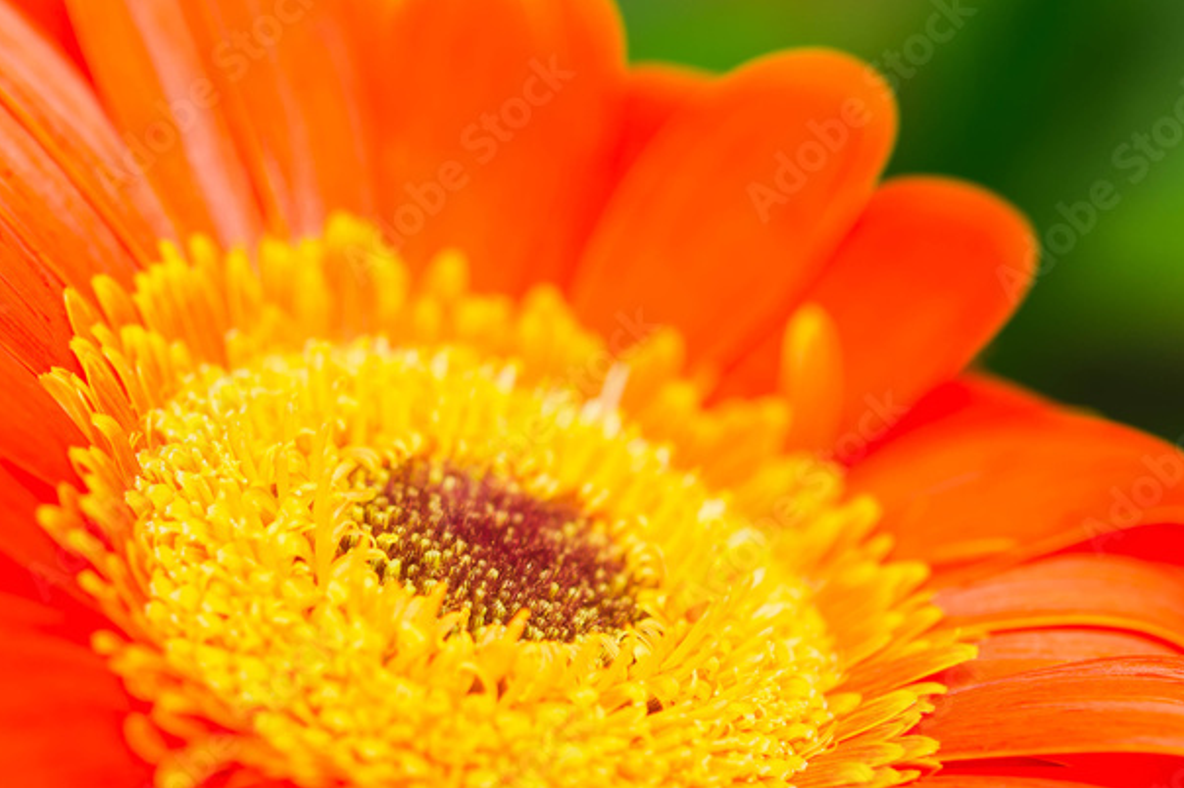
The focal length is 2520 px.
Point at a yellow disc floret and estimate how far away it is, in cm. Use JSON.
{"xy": [479, 567], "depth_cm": 10.2}
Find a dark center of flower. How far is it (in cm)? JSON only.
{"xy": [500, 551], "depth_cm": 10.5}
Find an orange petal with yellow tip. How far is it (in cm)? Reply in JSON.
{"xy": [1065, 496], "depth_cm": 10.7}
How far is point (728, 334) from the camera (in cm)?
11.6
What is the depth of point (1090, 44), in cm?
12.2
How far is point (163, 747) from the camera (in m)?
0.082
